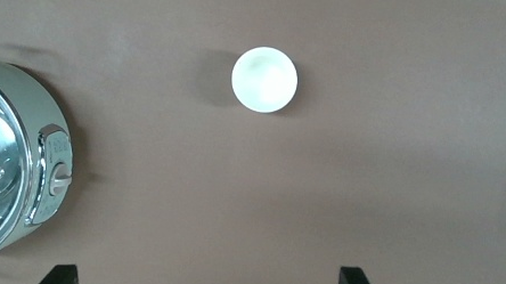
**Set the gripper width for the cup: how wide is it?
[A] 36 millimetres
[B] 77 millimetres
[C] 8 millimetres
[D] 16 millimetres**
[B]

